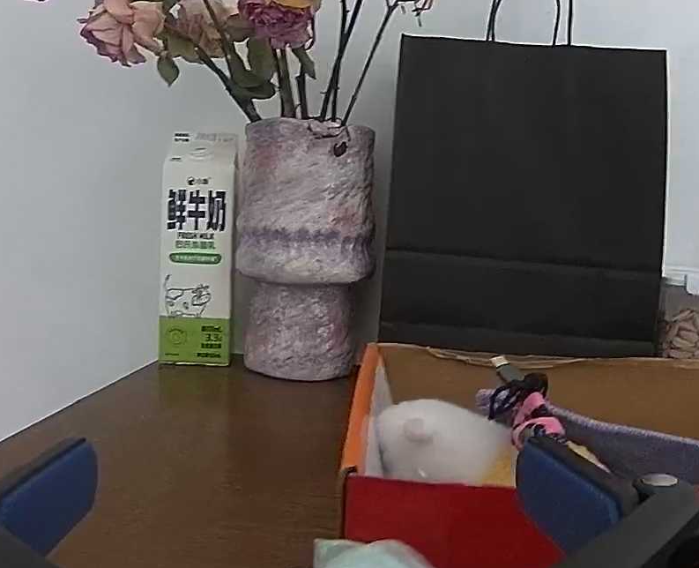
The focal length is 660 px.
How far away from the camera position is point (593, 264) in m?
0.562

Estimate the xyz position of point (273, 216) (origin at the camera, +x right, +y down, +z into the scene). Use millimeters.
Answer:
(-69, -61, 594)

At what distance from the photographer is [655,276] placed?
0.549m

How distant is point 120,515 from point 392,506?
0.173m

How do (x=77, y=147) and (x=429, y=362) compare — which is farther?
(x=77, y=147)

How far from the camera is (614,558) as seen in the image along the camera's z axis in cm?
7.4

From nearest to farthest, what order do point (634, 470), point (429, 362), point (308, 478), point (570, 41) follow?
1. point (634, 470)
2. point (308, 478)
3. point (429, 362)
4. point (570, 41)

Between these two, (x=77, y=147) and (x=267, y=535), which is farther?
(x=77, y=147)

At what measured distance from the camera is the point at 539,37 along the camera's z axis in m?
0.648

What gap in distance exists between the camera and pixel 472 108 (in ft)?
1.888

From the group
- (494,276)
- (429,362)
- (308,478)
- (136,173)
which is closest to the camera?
(308,478)

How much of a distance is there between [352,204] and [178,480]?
31.3cm

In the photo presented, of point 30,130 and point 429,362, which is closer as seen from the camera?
point 429,362

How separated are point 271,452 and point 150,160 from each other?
17.21 inches

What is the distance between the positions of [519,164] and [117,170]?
0.464 meters

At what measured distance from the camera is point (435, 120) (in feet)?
1.903

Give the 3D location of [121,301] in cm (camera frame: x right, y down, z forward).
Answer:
(-27.4, 2.1, 76.1)

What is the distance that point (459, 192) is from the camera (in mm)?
580

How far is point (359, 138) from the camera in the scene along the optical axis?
597 mm

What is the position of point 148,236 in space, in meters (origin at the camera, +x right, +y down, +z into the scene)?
(-0.235, -0.055, 0.748)

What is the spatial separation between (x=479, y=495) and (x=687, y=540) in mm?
146

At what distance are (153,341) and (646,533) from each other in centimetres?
73.3

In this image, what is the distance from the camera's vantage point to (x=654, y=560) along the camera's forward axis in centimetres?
7.5
